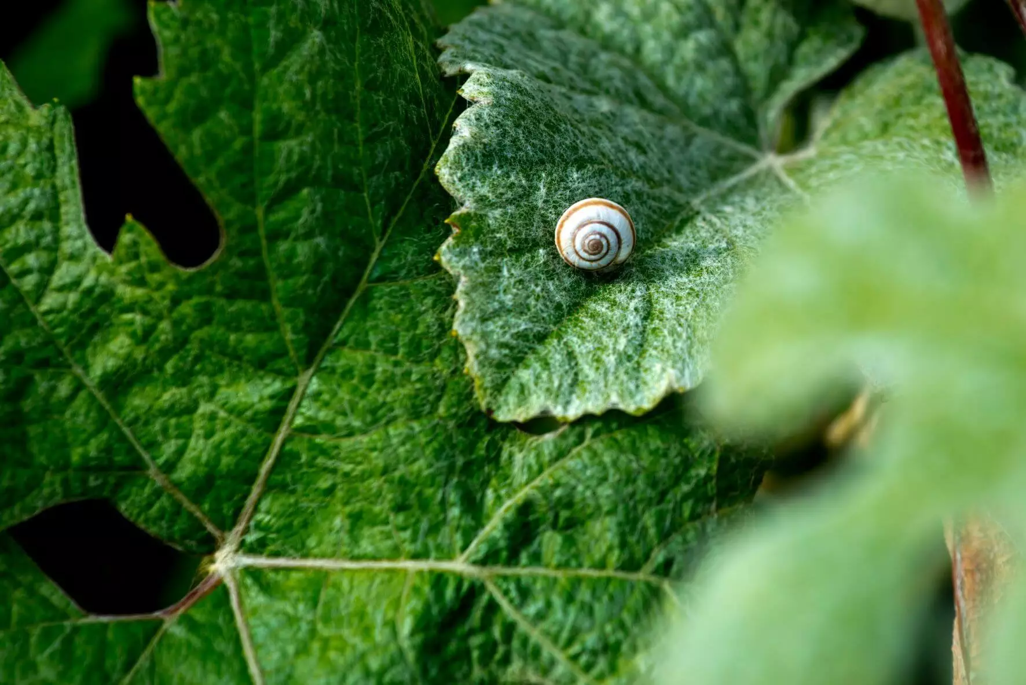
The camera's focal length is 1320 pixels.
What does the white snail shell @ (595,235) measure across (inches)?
0.5in
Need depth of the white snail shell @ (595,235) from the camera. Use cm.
21.6cm
